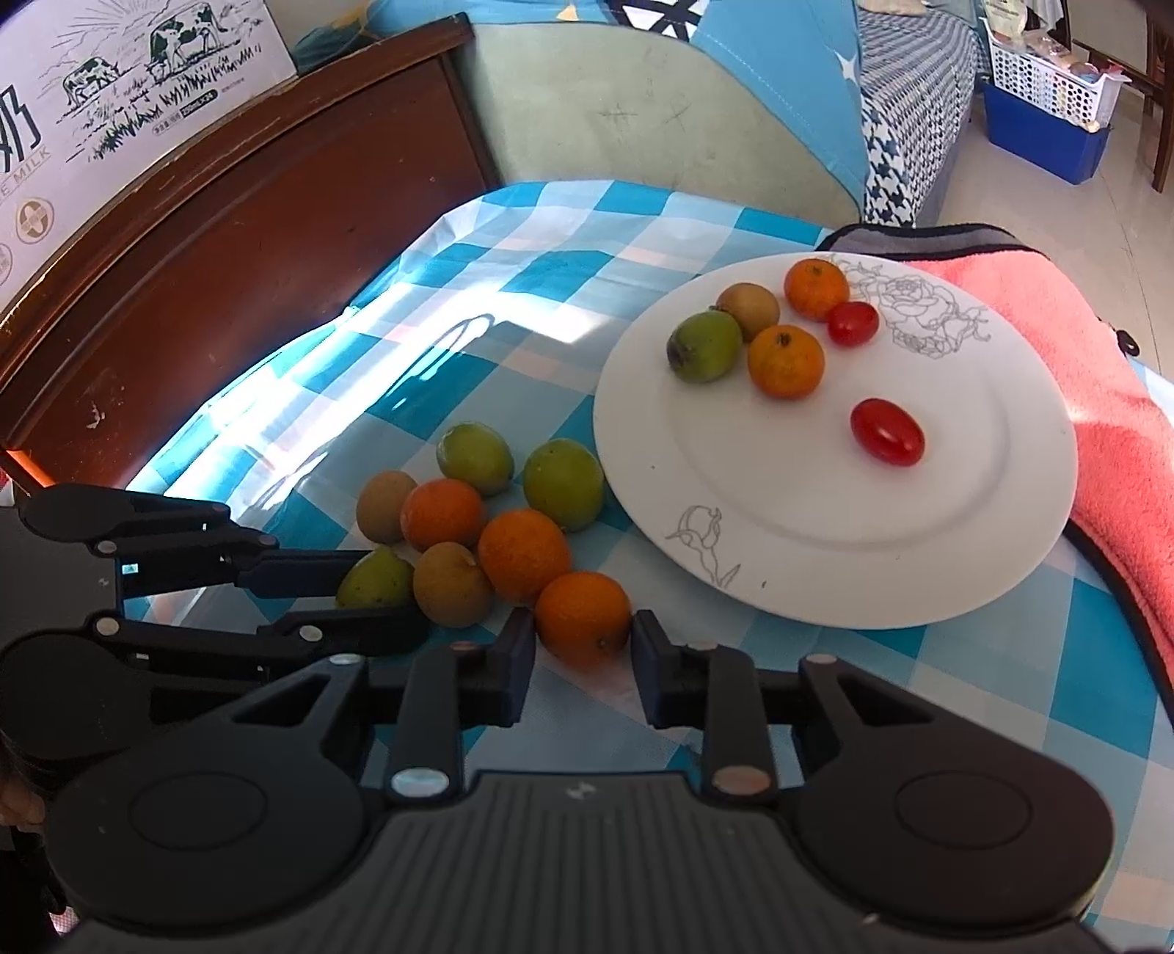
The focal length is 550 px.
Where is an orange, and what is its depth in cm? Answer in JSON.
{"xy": [585, 610], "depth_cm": 15.5}
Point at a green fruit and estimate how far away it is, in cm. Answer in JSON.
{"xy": [560, 475], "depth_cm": 18.7}
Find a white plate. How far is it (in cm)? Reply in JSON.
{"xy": [764, 494], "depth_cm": 18.6}
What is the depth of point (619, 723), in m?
0.157
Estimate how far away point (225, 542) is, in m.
0.160
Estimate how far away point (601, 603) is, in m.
0.157
